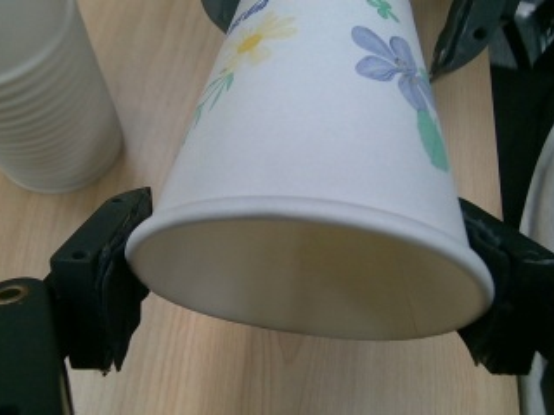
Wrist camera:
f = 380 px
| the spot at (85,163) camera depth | 19.2 cm |
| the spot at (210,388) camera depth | 18.5 cm |
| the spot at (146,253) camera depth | 6.8 cm |
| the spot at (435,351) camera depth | 21.3 cm |
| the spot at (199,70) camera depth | 24.8 cm |
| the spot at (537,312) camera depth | 7.1 cm |
